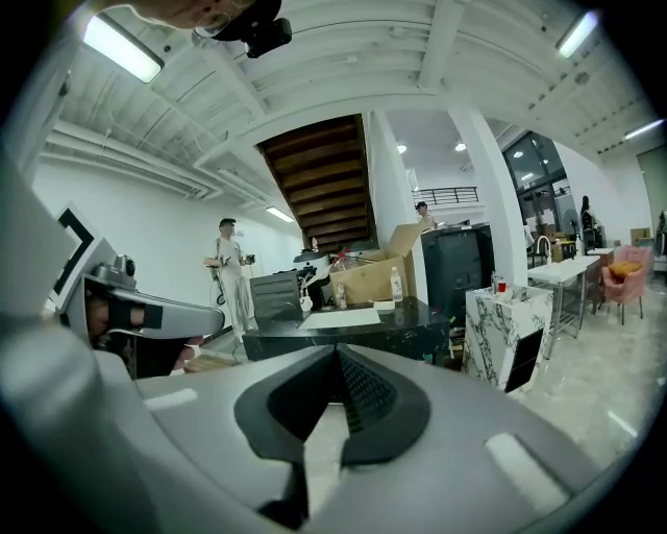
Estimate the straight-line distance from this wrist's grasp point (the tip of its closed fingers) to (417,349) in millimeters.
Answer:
680

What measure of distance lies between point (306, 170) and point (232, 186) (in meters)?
1.184

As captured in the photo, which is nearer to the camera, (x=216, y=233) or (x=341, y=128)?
(x=341, y=128)

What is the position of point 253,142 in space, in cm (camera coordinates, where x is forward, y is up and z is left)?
(139.5, 140.1, 89.8)

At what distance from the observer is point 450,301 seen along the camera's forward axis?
121.2cm

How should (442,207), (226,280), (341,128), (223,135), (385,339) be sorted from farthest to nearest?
(442,207), (226,280), (341,128), (223,135), (385,339)

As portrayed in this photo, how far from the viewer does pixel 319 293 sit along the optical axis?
1.753 m

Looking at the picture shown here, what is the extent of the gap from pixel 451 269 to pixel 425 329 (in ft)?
3.095

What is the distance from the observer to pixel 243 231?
304.4cm

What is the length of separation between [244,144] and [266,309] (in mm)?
1815

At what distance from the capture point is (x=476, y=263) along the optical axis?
3.894 ft

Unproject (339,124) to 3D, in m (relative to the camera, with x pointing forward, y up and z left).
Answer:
(1.479, 1.662, -0.068)

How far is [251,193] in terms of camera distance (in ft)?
8.232

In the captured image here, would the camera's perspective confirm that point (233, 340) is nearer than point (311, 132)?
No

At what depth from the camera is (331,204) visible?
2453 millimetres

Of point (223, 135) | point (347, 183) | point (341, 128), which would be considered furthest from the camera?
point (347, 183)

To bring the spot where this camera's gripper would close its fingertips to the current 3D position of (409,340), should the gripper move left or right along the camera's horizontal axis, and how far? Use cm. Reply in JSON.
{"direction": "right", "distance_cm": 32.6}

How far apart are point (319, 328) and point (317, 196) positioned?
2106 millimetres

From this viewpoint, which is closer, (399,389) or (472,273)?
(399,389)

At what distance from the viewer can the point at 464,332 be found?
1079 millimetres

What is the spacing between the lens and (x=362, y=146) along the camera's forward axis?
1.662 meters

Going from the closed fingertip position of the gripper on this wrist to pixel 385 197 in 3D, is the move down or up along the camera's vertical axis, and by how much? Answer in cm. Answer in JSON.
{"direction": "up", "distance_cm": 90.2}

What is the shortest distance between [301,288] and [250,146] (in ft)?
5.649

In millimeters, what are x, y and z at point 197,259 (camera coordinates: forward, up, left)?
(1952, 109, 2058)

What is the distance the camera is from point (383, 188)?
1813mm

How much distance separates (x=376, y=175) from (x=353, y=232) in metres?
1.245

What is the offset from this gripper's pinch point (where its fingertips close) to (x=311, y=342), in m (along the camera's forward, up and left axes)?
(0.561, -0.291, 0.094)
